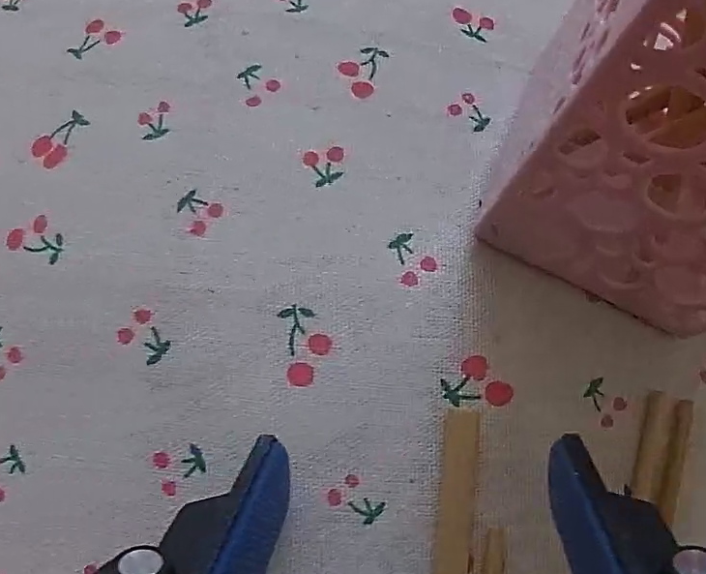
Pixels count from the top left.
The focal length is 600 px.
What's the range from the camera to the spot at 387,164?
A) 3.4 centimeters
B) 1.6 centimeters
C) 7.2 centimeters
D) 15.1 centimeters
D
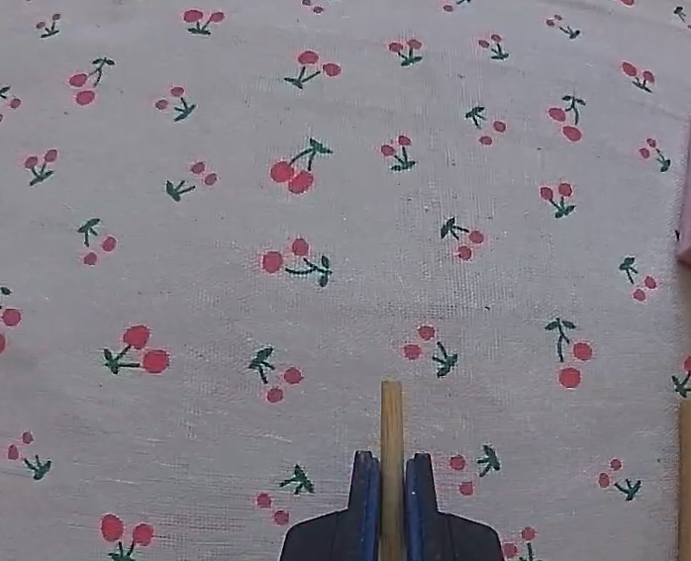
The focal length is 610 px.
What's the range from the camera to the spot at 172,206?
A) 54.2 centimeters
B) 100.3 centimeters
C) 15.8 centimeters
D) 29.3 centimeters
C
